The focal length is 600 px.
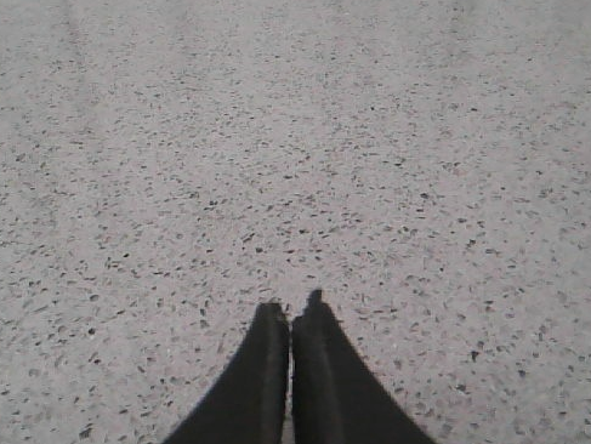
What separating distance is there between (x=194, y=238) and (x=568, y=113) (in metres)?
0.175

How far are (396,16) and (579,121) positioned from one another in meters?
0.155

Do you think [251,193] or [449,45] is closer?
[251,193]

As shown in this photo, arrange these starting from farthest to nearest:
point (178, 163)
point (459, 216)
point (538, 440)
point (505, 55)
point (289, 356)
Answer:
1. point (505, 55)
2. point (178, 163)
3. point (459, 216)
4. point (538, 440)
5. point (289, 356)

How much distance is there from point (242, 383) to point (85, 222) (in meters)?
0.157

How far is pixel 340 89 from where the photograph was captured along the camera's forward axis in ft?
0.974

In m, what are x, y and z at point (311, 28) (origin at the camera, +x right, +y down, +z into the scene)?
(0.010, -0.120, 0.364)

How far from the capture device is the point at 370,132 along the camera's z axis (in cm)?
26.2

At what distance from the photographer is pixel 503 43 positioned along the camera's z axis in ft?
1.089

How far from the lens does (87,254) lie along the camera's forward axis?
0.686 feet

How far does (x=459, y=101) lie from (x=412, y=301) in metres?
0.132

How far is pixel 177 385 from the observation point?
166 mm

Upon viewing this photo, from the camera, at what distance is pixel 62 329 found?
0.184 meters

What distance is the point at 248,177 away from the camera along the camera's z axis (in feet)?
0.788

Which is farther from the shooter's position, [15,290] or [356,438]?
[15,290]

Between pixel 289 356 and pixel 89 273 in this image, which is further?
pixel 89 273

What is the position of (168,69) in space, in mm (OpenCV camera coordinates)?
(-71, -84, 326)

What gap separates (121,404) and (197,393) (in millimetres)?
20

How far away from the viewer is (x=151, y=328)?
182 mm

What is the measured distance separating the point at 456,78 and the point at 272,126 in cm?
10.1

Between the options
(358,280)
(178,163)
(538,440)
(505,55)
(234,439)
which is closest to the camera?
(234,439)

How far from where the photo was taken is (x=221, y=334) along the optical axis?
179mm

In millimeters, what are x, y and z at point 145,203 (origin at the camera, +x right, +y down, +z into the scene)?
(-58, -7, 230)
